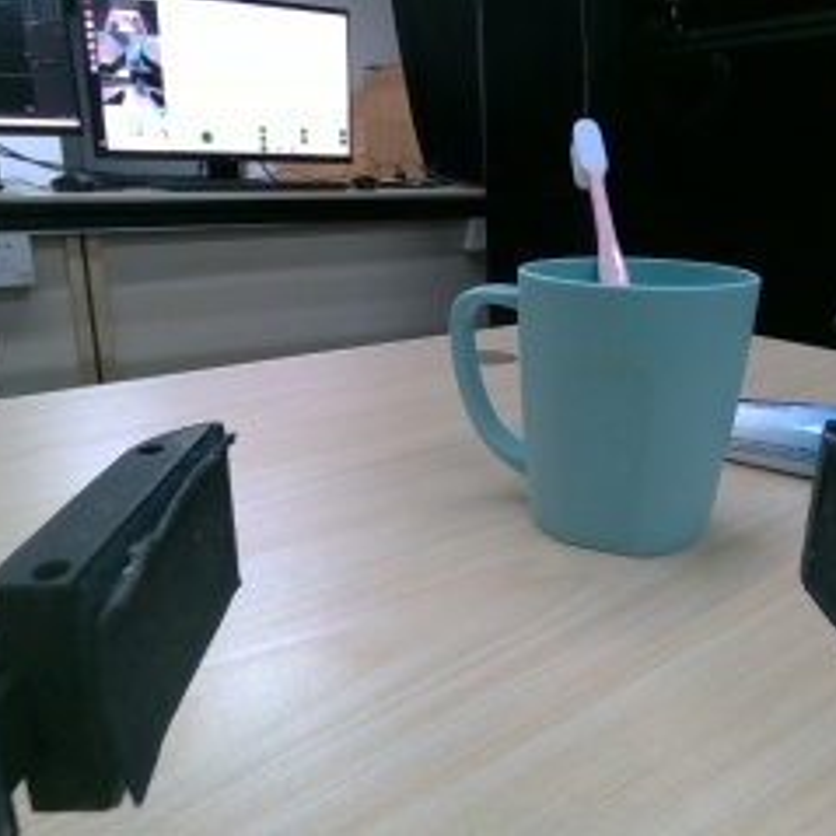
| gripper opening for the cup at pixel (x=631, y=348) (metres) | 0.111 |
